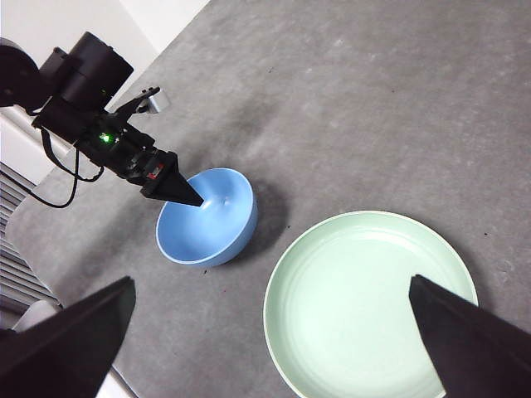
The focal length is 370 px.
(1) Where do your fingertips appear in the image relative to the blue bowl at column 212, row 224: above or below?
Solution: The fingertips appear below the blue bowl at column 212, row 224 in the image.
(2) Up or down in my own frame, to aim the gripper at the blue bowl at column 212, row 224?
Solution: Shift down.
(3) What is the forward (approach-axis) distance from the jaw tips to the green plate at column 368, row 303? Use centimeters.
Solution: Around 20.6 centimeters forward.
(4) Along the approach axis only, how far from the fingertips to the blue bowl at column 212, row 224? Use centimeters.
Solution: 34.6 centimeters along the approach axis.
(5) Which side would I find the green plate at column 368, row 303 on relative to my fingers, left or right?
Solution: Right, I think.
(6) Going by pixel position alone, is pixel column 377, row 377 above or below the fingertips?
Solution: Pixel column 377, row 377 appears below the fingertips in the photo.
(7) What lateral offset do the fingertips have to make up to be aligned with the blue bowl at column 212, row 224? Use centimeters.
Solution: Estimate: 7.9 centimeters to the left.
